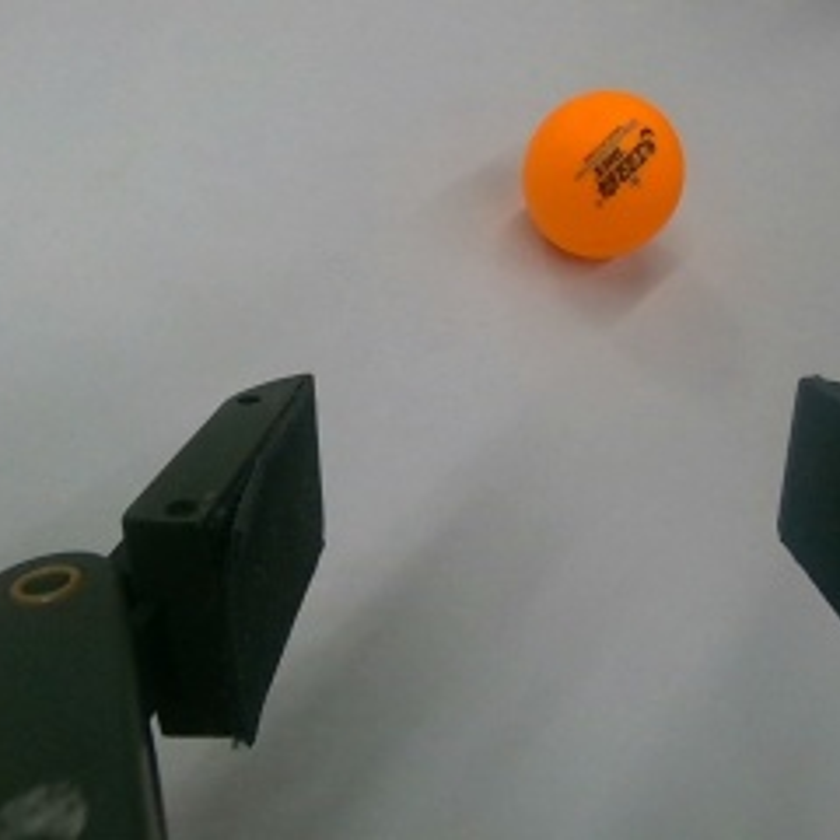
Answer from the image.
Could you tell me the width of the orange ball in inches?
It's about 1.5 in across.
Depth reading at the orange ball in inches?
Roughly 6.8 in.
